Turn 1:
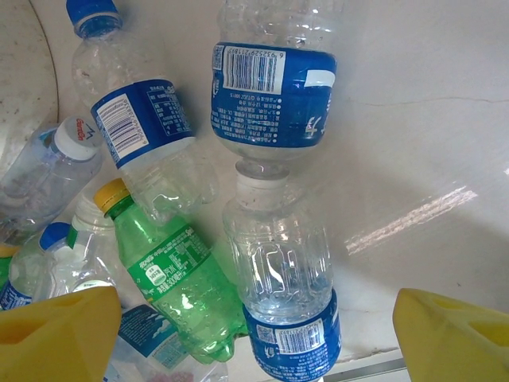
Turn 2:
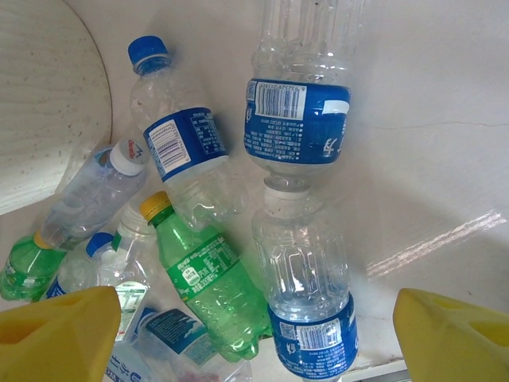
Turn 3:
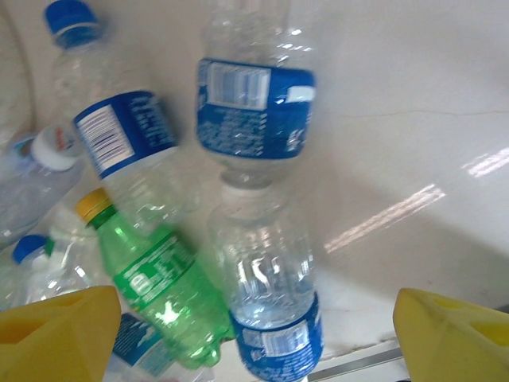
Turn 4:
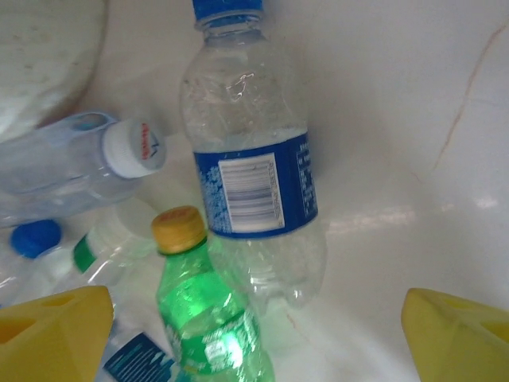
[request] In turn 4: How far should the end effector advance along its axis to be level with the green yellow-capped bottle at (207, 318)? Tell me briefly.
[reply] Something like 5.6 centimeters.
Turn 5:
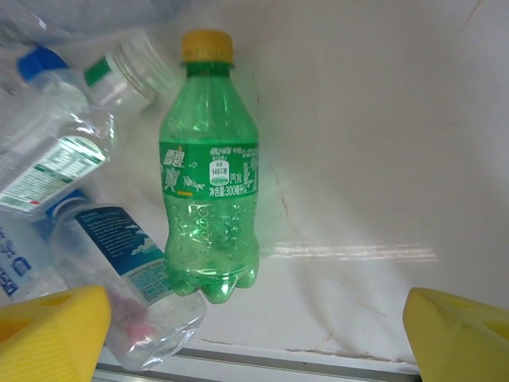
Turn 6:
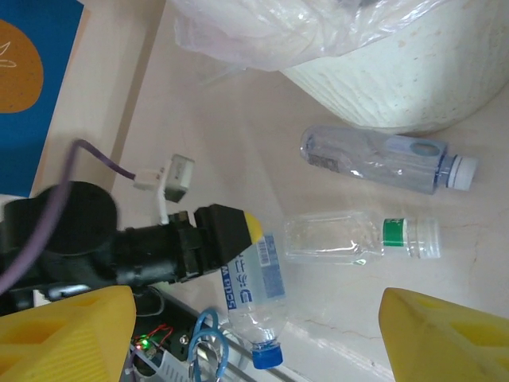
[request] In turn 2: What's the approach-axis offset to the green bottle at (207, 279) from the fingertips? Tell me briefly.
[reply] Something like 12.2 centimeters.
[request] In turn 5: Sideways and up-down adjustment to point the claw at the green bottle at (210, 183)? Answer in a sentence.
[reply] Shift 2.5 centimeters to the left and 0.0 centimeters up.
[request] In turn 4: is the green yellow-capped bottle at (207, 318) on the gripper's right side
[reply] no
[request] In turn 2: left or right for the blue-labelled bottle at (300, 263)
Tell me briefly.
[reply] Should be right.
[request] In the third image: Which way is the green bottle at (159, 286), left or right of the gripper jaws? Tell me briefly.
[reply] Left.
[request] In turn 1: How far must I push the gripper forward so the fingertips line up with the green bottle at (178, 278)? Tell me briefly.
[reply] Approximately 10.1 centimeters.
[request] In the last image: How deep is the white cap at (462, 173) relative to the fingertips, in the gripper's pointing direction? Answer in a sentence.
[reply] I'd say 19.8 centimeters.
